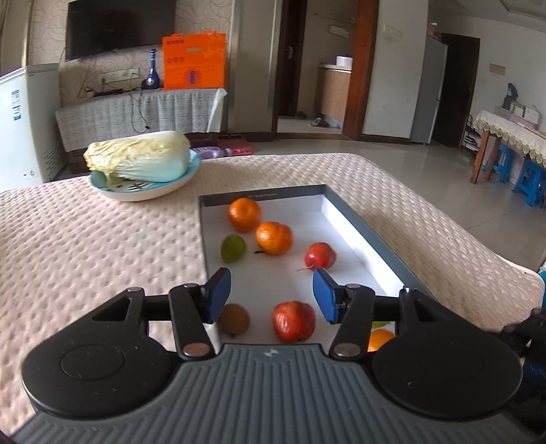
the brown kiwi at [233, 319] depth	0.184 meters
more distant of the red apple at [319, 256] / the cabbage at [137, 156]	the cabbage
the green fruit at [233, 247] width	0.027 meters
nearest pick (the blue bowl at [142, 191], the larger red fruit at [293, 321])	the larger red fruit
